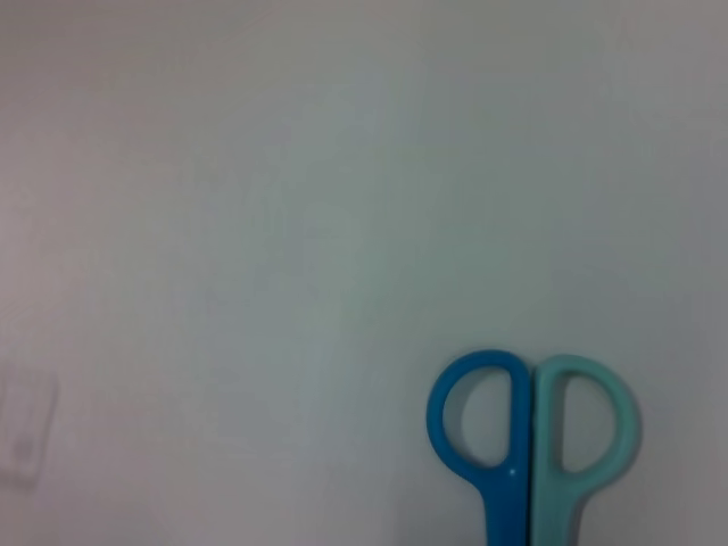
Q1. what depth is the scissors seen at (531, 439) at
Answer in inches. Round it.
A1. 7 inches.

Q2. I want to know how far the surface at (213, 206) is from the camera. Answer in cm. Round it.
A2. 20 centimetres.

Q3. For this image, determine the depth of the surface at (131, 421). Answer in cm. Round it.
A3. 19 centimetres.

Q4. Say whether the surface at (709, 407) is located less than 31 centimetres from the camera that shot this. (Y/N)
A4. Y.

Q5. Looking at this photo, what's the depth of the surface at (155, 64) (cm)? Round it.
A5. 20 centimetres.

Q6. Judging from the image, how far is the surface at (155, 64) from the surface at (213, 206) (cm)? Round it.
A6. 4 centimetres.

